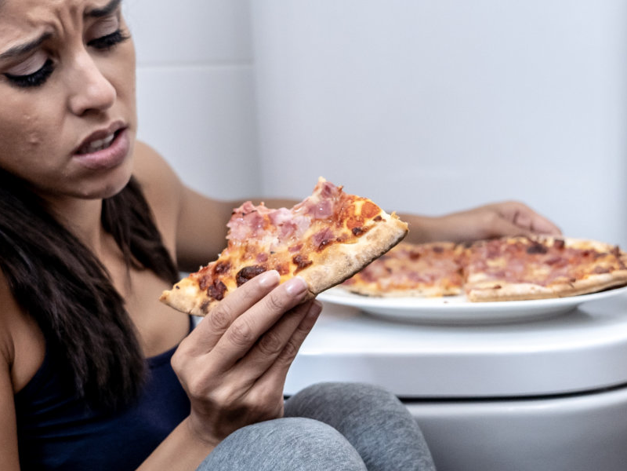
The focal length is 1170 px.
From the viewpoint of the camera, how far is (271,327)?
32.5 inches

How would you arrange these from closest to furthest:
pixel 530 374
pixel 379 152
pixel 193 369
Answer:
1. pixel 193 369
2. pixel 530 374
3. pixel 379 152

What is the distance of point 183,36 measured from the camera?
1721mm

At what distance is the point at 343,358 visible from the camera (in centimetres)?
112

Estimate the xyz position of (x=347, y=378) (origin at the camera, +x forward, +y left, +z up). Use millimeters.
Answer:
(1124, -33, -138)

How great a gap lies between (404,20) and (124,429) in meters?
0.74

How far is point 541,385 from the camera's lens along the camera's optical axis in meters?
1.07

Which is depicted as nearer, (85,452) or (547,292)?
(85,452)

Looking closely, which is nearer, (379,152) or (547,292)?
(547,292)

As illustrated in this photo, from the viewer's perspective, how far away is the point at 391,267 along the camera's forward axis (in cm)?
132

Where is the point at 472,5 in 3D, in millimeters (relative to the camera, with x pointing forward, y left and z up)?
(1484, -202, 291)

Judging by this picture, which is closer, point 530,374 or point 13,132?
point 13,132

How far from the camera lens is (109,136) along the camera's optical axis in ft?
3.01

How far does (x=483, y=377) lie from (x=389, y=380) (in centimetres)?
9

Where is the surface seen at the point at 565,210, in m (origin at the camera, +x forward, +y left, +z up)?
(1.52, -0.33, 0.03)

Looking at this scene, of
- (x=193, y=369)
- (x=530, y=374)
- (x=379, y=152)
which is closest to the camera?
(x=193, y=369)

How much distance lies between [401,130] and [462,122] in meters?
0.08

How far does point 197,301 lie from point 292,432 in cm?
13

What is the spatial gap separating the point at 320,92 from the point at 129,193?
43cm

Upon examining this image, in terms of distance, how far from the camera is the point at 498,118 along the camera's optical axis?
1507mm

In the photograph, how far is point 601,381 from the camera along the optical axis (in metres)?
1.08

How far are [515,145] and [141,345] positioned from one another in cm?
68

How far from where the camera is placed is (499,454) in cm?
108
